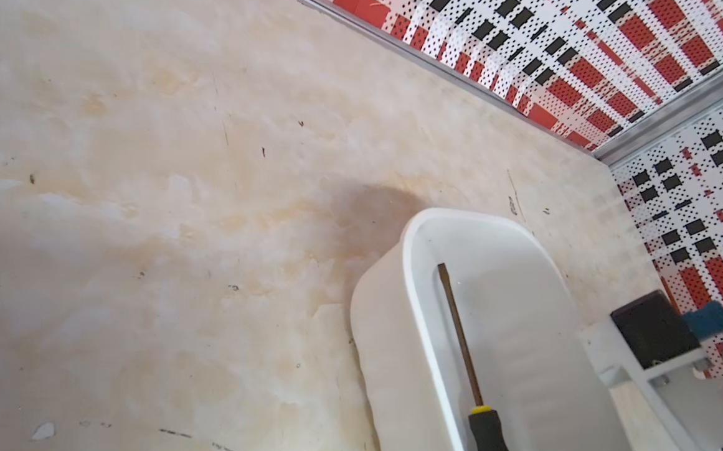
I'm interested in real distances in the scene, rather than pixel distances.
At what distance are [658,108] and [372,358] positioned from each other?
29.63 inches

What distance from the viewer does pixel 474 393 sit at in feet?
0.960

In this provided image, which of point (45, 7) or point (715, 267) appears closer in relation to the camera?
point (45, 7)

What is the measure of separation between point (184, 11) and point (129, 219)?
0.610ft

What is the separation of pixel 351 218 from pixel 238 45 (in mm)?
159

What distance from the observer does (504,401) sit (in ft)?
1.027

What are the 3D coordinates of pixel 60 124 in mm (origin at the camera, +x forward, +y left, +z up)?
(214, 160, 50)

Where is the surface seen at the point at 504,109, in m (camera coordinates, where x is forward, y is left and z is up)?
(0.653, -0.203, 0.152)

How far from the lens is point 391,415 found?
223 mm

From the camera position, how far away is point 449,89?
558mm

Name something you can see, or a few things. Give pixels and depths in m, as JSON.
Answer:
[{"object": "bin", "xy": [394, 395], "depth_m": 0.221}]

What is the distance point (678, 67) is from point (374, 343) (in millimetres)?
701

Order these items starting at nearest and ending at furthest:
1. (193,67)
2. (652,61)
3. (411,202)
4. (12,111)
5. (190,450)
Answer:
(190,450), (12,111), (193,67), (411,202), (652,61)

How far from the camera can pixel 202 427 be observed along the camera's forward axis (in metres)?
0.181

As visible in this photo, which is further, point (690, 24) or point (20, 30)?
point (690, 24)

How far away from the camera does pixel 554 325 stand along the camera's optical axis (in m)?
0.310

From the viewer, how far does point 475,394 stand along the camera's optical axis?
0.293 meters

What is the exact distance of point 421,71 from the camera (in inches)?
20.86
